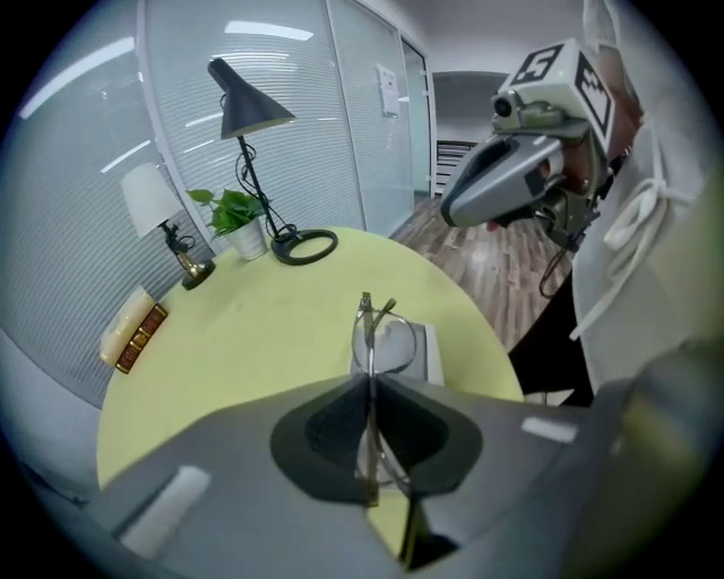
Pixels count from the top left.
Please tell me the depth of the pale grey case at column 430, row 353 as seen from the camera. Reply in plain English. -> Around 6.9 inches.
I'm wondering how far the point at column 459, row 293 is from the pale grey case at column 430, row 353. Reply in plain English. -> Somewhere around 4.6 inches.
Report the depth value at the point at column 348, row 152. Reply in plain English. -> Approximately 40.2 inches.
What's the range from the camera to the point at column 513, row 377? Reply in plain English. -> Looks like 5.7 inches.
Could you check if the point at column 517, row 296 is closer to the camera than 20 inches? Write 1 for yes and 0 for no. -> 0
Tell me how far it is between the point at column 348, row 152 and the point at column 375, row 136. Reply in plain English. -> 13.2 inches or so.
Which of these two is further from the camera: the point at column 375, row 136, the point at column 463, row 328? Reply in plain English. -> The point at column 375, row 136, I'd say.
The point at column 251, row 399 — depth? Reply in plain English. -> 6.6 inches or so.
